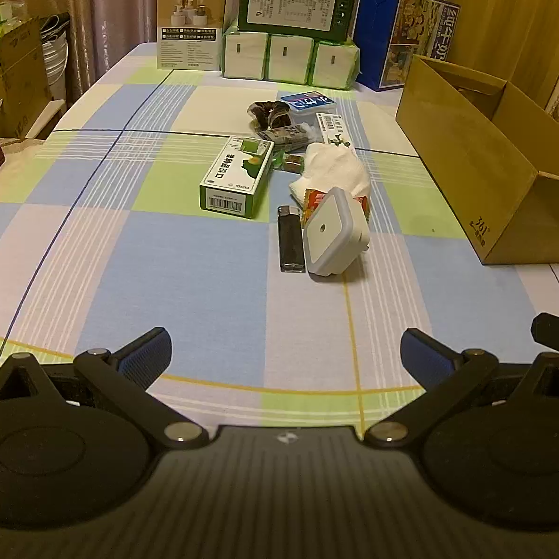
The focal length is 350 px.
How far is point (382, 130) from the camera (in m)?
0.552
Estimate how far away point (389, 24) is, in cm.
56.2
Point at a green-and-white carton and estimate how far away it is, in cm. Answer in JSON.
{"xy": [231, 187], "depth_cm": 34.6}
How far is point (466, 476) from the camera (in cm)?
4.3
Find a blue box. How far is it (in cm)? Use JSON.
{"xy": [399, 23], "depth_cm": 56.6}
